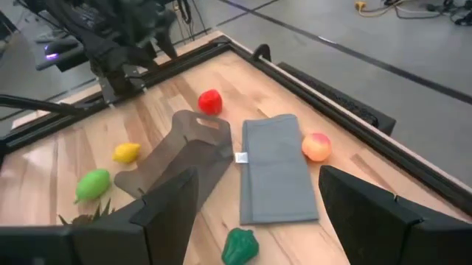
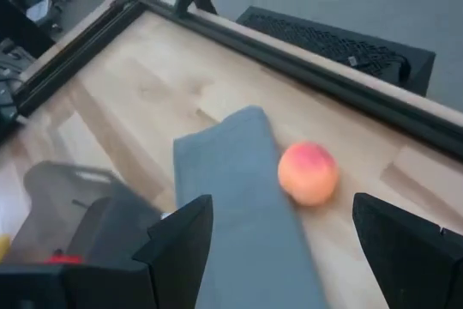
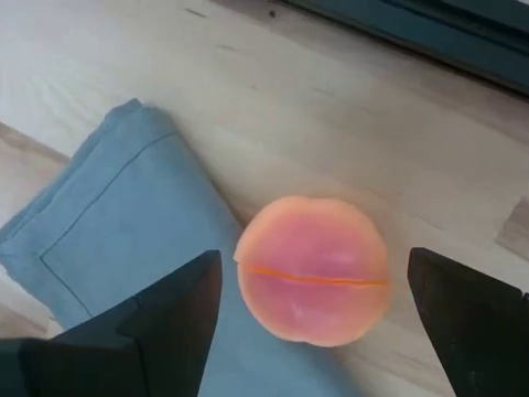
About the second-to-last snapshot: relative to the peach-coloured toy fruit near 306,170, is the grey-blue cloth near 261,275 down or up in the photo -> Down
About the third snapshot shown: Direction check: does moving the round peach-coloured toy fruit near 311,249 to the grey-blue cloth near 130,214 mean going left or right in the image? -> Left
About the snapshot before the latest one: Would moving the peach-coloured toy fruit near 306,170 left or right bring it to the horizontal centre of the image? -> Left
